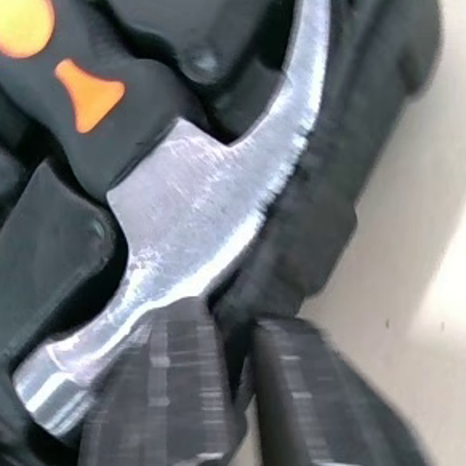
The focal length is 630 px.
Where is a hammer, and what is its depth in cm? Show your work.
Location: (191, 229)
Endpoints: (26, 408), (329, 35)
Size in the image = sqrt((329 - 26)**2 + (408 - 35)**2) = 481 px
Actual size ~ 8.4 cm
Distance = focal length * actual size / size in the image = 630 * 8.4 / 481 = 11.0 cm
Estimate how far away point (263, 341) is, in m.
0.091
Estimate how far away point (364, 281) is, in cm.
12.2
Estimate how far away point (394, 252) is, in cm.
12.1
